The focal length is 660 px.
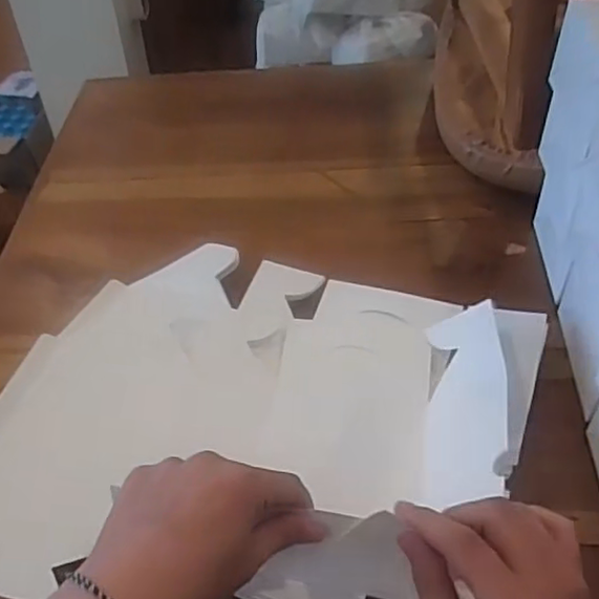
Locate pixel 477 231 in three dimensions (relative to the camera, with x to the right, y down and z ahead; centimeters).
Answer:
(17.8, -6.8, 68.1)

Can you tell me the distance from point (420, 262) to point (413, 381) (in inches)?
6.09

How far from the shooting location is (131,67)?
5.591 feet

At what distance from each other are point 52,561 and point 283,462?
0.173 m

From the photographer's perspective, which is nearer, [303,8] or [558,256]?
[558,256]

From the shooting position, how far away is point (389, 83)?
87.5 centimetres

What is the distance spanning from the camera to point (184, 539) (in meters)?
0.317

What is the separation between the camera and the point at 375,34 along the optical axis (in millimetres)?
1313

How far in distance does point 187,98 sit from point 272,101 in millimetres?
113

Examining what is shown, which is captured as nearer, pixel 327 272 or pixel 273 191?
pixel 327 272

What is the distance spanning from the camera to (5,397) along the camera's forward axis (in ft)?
1.600

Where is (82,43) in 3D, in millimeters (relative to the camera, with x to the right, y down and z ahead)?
(-519, -610, 1592)

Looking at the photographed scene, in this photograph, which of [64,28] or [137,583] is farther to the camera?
[64,28]

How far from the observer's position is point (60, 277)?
0.684 meters

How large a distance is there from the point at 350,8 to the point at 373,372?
975 millimetres

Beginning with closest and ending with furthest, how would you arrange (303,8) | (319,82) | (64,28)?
(319,82), (303,8), (64,28)

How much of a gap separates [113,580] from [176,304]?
12.63 inches

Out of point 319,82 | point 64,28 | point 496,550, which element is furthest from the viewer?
point 64,28

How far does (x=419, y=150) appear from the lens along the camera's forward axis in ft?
2.639

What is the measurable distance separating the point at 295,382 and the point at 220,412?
6.6cm

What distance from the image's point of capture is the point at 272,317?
0.582 m

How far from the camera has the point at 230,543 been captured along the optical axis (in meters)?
0.329

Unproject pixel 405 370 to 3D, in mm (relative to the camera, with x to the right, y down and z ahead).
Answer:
(85, 58, 538)
